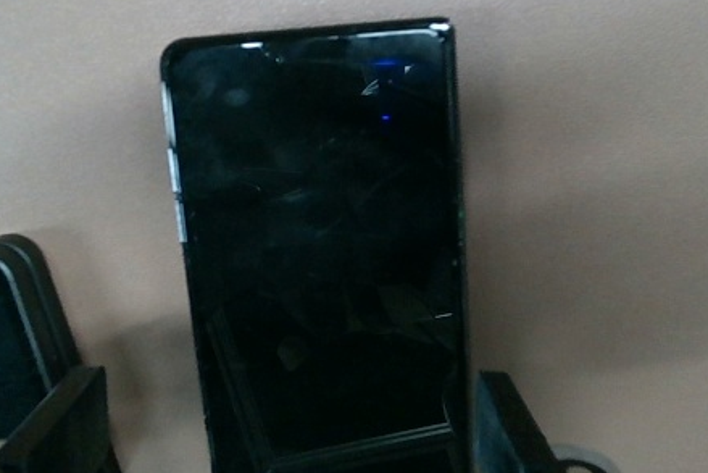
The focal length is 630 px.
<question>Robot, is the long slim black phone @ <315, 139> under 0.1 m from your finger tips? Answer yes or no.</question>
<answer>Yes</answer>
